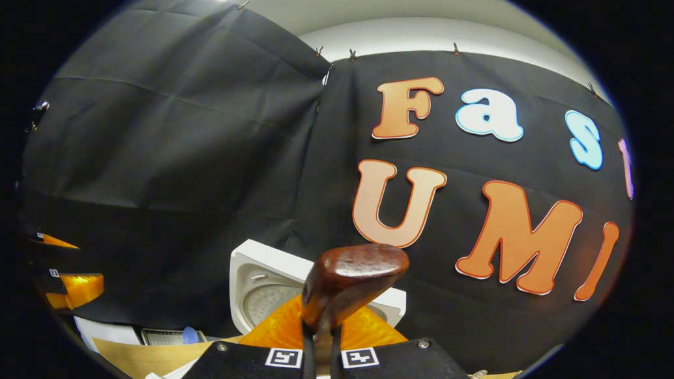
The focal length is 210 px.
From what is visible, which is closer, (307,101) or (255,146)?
(255,146)

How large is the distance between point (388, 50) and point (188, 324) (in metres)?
1.80

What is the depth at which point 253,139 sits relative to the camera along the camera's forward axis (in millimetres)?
820

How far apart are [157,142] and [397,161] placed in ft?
2.75

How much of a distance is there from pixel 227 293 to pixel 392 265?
106.8 centimetres

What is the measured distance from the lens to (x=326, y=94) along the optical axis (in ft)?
3.21

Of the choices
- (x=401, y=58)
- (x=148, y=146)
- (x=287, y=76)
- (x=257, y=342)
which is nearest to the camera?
(x=257, y=342)

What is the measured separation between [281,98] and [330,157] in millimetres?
402

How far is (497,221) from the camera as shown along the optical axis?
446 mm

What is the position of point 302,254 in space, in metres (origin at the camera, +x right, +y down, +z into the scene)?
(-0.144, 0.316, 0.859)

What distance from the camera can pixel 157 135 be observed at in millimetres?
514

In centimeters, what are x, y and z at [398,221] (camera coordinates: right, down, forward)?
(19.2, 10.9, 62.9)

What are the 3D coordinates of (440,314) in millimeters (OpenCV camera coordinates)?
(323, 416, 474)

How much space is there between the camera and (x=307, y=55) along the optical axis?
93.6 cm

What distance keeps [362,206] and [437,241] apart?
0.934ft

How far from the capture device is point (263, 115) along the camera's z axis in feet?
2.73

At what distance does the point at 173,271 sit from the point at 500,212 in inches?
45.41

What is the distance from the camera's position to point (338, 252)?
0.07m

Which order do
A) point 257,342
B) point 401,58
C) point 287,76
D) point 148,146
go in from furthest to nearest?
point 287,76 → point 401,58 → point 148,146 → point 257,342

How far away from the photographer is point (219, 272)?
79.1 cm

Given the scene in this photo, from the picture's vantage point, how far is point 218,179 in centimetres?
73.8

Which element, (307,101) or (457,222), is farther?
(307,101)
